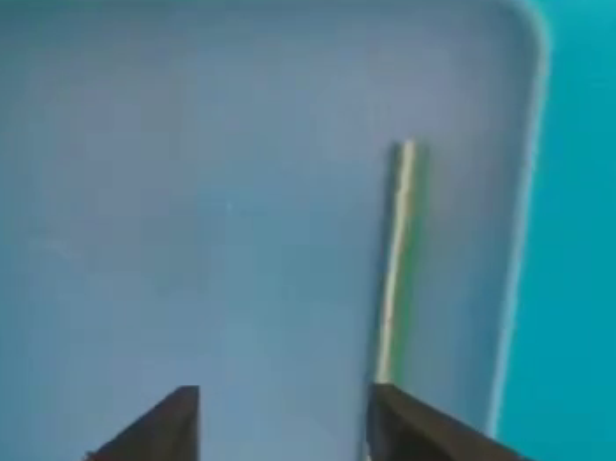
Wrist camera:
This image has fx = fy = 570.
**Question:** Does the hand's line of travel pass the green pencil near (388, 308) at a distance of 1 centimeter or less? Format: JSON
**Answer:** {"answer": false}

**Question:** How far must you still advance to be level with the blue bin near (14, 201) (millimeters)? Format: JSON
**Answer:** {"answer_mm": 58}

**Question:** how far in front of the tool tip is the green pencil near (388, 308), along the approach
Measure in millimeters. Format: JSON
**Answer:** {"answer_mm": 46}

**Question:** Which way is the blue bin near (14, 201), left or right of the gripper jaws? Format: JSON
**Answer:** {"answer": "left"}

